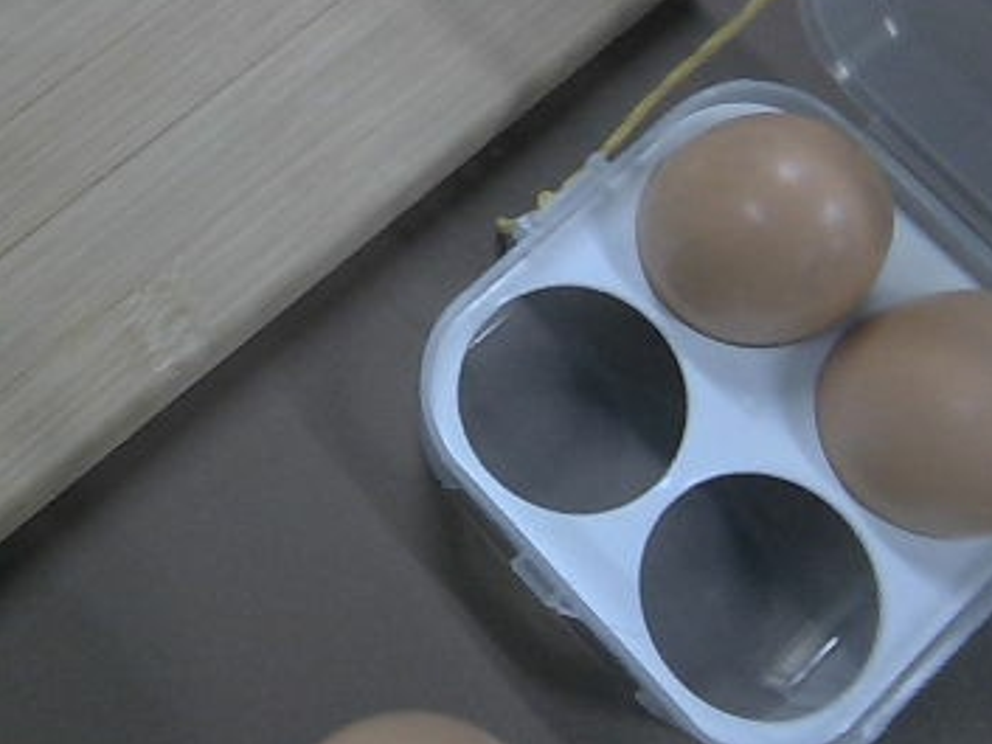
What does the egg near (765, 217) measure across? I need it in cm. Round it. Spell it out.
Four centimetres
